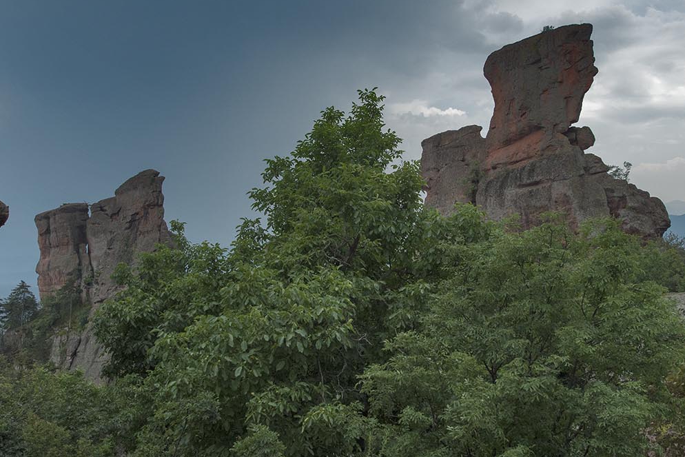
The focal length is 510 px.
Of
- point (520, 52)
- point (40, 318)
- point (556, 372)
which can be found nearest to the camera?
point (556, 372)

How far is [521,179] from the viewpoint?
48202mm

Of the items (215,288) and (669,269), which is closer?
(215,288)

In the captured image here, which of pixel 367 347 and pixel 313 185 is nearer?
pixel 367 347

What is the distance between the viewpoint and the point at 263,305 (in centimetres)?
846

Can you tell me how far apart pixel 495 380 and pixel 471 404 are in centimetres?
136

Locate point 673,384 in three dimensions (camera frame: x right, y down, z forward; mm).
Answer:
(10539, 4959, 15880)

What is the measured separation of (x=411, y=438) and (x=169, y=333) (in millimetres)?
5382

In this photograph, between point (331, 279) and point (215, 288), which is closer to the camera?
point (331, 279)

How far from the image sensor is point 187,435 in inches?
318

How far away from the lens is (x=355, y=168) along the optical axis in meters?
11.5

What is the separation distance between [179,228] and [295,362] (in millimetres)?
7291

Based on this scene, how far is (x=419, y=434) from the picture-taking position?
24.1ft

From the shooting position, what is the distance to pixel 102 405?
14386mm

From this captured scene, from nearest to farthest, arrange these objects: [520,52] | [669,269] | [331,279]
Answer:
[331,279] → [669,269] → [520,52]

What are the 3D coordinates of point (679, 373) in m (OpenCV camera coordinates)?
(10.83, 4.63, 15.99)

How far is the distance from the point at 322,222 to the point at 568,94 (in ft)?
147

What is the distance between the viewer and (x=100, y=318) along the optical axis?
12.4m

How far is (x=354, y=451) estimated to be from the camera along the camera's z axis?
8463 millimetres

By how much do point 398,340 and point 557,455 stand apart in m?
2.88

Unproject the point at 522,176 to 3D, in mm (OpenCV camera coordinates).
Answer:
(17494, -5027, 48124)

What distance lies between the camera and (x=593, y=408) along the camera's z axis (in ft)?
22.0

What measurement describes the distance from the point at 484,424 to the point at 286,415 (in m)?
3.29
